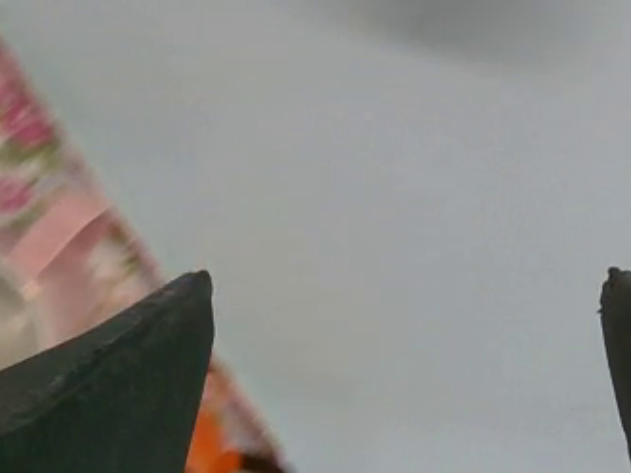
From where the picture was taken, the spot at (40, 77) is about 41 cm away.
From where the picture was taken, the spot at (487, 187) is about 41 cm away.
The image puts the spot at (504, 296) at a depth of 41 cm.
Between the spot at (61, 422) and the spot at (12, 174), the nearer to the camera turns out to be the spot at (61, 422).
